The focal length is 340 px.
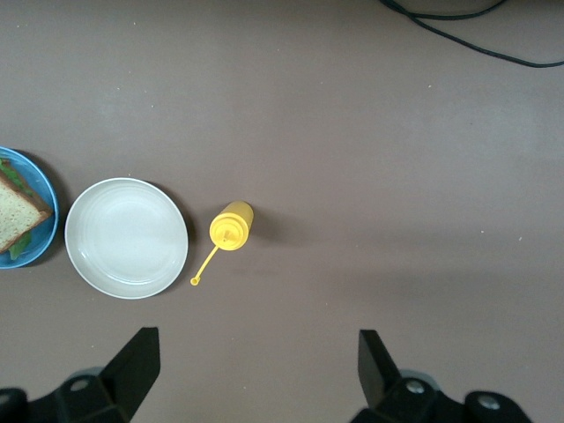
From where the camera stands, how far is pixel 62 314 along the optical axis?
58.8 cm

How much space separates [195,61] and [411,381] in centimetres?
53.2

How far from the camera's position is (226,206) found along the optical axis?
554mm

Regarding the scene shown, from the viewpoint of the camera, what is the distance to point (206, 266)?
57.1 cm

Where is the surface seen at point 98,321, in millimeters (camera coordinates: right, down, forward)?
(-324, 189, 589)

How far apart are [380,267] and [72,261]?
0.501 meters

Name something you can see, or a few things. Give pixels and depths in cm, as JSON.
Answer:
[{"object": "blue plate", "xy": [48, 234], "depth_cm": 55.2}]

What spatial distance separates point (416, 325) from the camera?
58.2 centimetres

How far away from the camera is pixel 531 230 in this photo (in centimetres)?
55.5

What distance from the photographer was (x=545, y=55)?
1.684ft

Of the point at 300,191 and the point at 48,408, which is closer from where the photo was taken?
the point at 48,408

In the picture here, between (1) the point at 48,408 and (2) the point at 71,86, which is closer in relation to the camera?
(1) the point at 48,408

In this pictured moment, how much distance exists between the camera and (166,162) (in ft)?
1.787

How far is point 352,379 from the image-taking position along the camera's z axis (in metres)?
0.599

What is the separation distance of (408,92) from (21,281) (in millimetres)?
712

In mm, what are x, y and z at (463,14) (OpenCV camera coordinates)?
(269, -297, 505)

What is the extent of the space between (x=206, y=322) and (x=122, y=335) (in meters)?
0.151
